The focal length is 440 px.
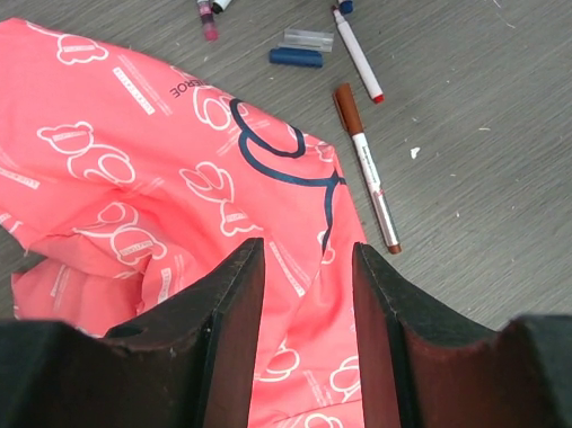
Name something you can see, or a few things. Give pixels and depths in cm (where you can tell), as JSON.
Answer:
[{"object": "clear cap", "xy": [308, 37]}, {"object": "pens", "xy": [355, 52], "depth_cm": 34.9}, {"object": "blue cap", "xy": [295, 56], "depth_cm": 34.4}, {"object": "brown cap", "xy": [345, 106], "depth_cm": 34.6}, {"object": "cloth", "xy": [121, 174], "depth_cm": 28.6}]

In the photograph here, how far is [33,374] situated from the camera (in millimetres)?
35

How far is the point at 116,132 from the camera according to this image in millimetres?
306

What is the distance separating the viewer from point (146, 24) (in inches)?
13.70

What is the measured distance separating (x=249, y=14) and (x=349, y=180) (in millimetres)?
157

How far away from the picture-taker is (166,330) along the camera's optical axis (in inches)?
2.96

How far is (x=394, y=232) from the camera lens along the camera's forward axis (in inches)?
13.74

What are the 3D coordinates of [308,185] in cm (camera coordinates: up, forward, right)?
(2.1, 31.6, 1.6)

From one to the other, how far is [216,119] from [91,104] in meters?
0.084

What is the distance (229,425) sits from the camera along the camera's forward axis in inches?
3.62

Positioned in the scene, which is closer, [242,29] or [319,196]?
[319,196]

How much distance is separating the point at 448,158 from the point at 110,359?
354 millimetres

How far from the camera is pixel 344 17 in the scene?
356 mm

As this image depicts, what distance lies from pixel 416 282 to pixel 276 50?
0.714 ft

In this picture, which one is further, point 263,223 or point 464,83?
point 464,83

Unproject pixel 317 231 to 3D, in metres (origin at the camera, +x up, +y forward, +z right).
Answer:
(-0.012, 0.313, 0.023)

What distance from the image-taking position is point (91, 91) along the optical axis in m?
0.310

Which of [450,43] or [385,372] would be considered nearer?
[385,372]
